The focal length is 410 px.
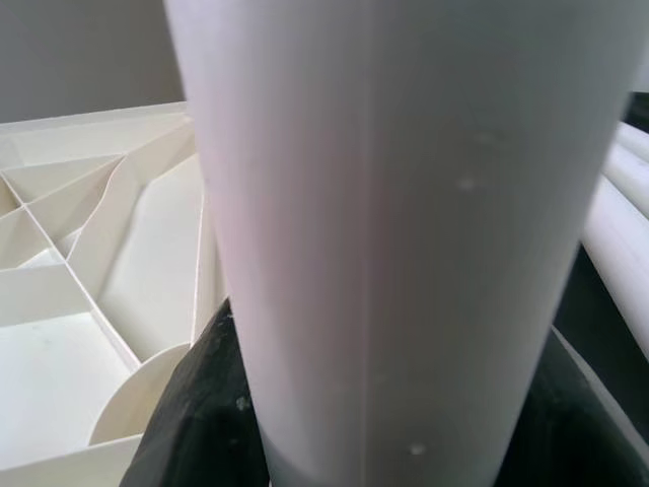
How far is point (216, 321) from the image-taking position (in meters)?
0.072

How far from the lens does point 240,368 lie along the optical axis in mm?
62

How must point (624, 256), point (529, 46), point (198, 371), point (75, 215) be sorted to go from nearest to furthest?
point (529, 46)
point (198, 371)
point (624, 256)
point (75, 215)

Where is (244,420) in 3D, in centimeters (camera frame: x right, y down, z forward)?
(-1.1, 2.7, 6.0)

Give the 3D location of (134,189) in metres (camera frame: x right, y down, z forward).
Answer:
(-0.154, -0.040, 0.336)

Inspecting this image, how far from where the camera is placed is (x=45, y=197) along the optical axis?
0.305 m

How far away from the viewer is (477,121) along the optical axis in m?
0.043

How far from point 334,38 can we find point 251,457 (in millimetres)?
58

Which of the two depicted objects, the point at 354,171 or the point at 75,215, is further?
the point at 75,215

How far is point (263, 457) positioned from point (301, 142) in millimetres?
49

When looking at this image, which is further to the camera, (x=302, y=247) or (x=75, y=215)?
(x=75, y=215)

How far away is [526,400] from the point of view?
6.1 cm

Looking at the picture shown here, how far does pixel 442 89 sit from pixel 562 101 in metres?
0.014

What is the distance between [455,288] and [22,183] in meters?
0.381

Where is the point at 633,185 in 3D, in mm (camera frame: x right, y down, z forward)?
(171, -29, 225)

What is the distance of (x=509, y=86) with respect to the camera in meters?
0.042

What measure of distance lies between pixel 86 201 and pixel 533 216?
0.331 metres

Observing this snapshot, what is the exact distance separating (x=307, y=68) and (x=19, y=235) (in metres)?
0.296

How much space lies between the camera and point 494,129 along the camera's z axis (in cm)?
4.3

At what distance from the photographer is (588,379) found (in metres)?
0.062

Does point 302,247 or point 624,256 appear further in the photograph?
point 624,256

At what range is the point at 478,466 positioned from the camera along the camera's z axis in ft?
0.198

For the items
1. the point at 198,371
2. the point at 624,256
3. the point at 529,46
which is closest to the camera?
the point at 529,46
